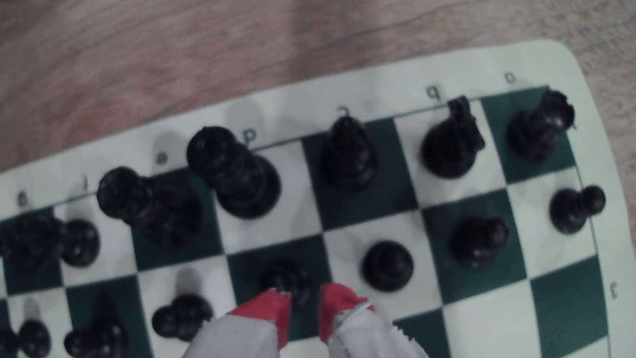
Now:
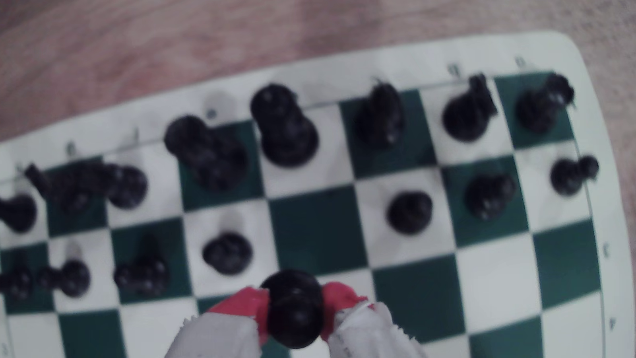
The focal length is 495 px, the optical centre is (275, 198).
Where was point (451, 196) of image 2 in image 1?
[435, 244]
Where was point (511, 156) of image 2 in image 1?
[503, 190]
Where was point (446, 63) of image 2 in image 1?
[425, 84]
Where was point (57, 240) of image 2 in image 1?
[15, 297]
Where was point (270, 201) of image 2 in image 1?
[229, 257]
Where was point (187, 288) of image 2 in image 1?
[147, 353]
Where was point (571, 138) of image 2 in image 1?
[572, 165]
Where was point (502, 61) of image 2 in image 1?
[489, 78]
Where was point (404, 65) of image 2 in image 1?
[376, 89]
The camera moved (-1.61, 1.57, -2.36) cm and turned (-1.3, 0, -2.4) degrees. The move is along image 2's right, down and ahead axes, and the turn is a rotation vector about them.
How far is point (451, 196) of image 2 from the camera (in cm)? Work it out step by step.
Match in image 1: (435, 244)
Lens distortion: too large to triangulate
Depth by eye ~ 19.6 cm
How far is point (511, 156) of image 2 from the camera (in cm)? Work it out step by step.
Match in image 1: (503, 190)
Lens distortion: too large to triangulate
Depth by eye ~ 19.4 cm
